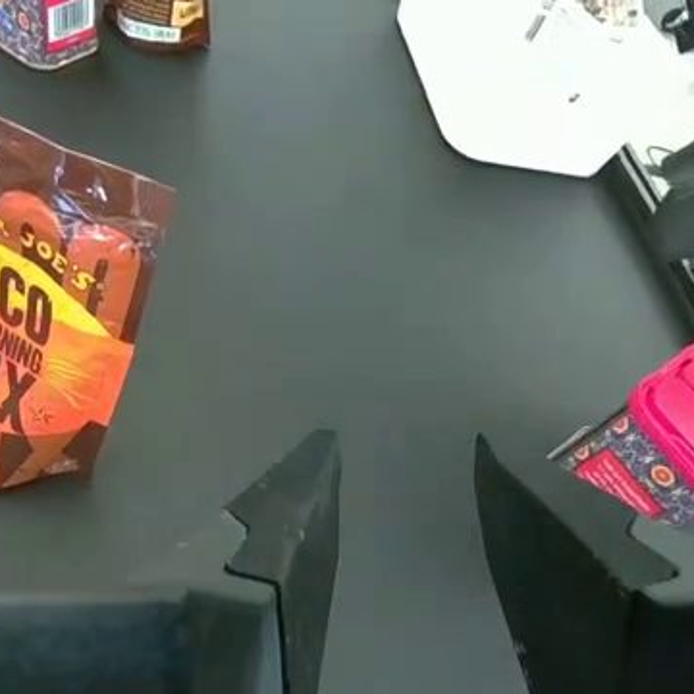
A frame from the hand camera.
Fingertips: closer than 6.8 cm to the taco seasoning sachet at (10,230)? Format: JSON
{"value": false}
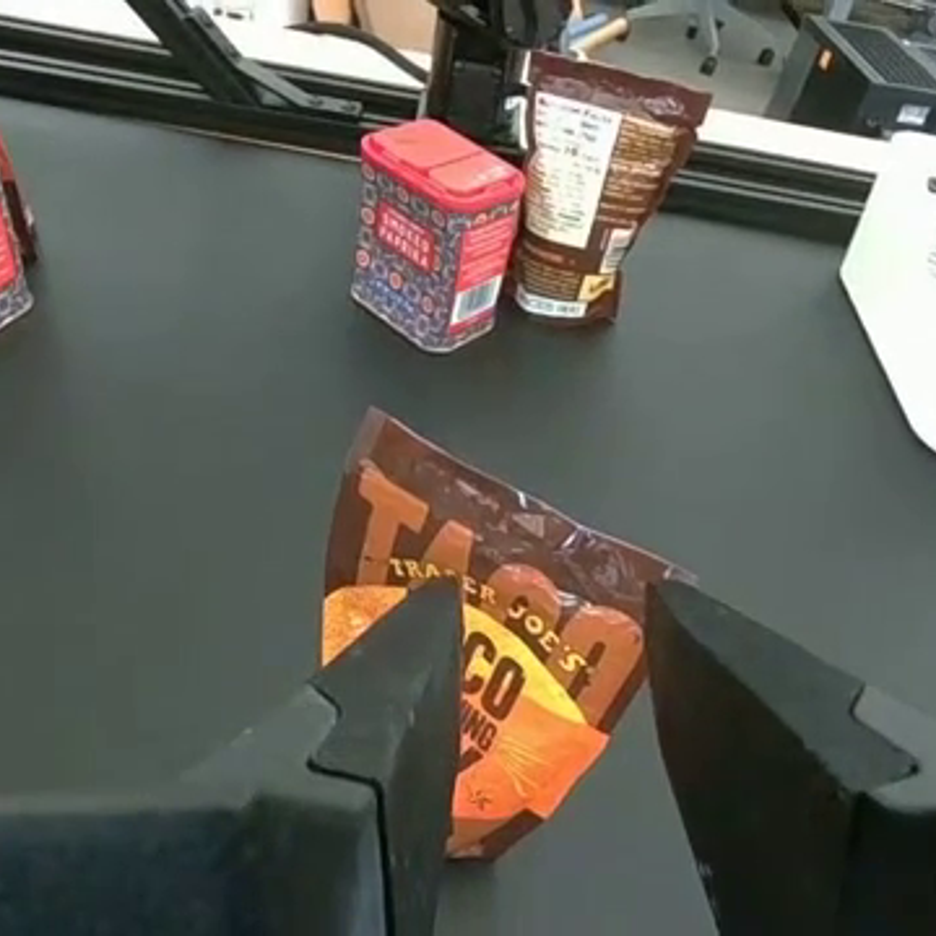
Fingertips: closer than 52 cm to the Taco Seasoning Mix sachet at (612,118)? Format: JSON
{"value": true}
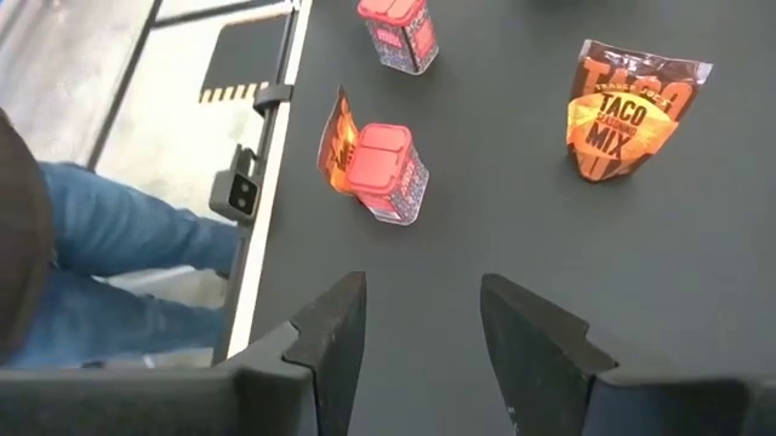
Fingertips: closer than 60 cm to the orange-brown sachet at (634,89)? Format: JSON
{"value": true}
